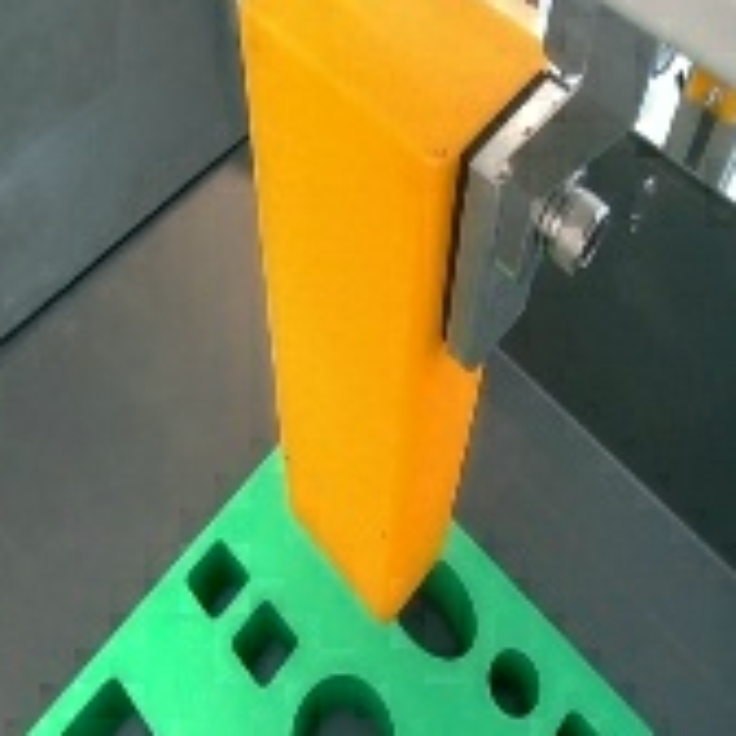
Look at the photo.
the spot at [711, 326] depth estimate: 15 inches.
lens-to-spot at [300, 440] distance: 8 inches.
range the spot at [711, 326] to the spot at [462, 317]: 12 inches.
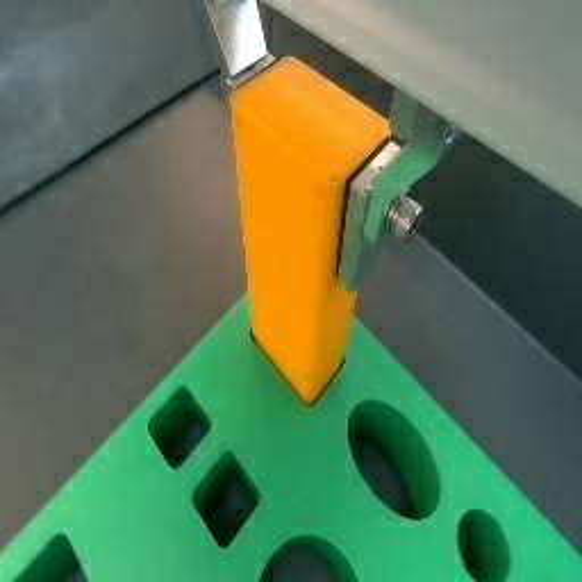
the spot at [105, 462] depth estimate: 7 inches.
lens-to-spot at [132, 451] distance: 7 inches.
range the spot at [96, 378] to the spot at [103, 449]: 3 inches.
